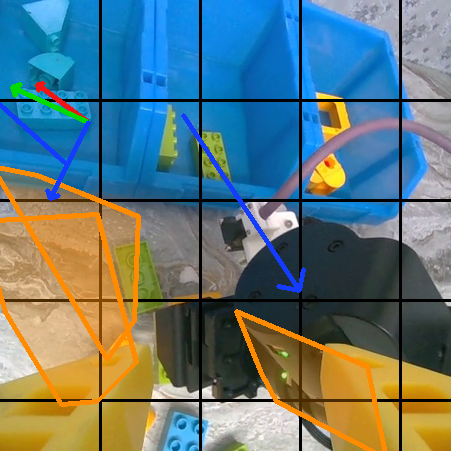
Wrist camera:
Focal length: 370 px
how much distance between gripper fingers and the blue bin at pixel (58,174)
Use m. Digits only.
0.263
